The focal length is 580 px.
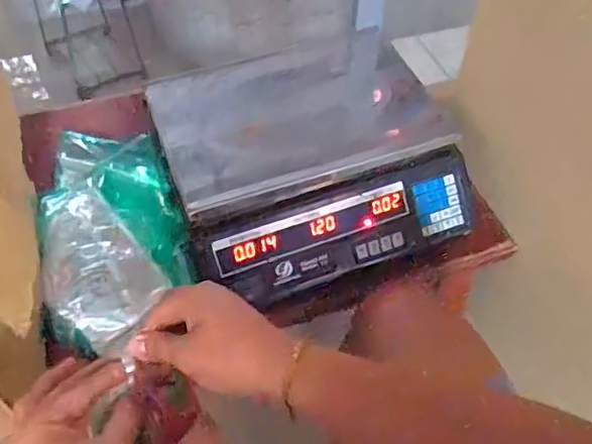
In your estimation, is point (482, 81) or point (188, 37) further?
point (188, 37)

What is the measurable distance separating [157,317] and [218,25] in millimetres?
793

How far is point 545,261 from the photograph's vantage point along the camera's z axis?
2.252 feet

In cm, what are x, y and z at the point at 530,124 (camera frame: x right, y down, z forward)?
(25.5, -10.6, 62.8)

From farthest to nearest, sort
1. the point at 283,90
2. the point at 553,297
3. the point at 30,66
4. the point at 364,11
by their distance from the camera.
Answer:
the point at 30,66 > the point at 364,11 > the point at 283,90 > the point at 553,297

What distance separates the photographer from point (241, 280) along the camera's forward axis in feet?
2.116

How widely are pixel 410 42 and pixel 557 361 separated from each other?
479 mm

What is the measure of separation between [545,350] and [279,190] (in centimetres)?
39.2

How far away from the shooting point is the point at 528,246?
27.57 inches

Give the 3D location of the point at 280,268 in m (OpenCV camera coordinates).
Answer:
(-0.017, 0.054, 0.660)

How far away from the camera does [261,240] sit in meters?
0.653

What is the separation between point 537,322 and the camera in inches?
28.58

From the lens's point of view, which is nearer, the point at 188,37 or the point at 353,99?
the point at 353,99

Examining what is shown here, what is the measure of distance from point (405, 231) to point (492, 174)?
0.130 meters

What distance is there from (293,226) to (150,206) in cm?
17.7

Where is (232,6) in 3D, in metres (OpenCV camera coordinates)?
(-0.115, -0.391, 1.049)

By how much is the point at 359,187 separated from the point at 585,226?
246 mm

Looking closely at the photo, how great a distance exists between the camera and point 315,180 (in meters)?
0.672

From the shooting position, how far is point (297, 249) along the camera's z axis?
66.4 centimetres

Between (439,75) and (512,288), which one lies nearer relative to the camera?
(512,288)

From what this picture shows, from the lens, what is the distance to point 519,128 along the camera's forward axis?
643 millimetres

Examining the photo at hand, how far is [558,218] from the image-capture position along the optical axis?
2.123 ft

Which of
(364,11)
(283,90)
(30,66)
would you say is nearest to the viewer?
(283,90)
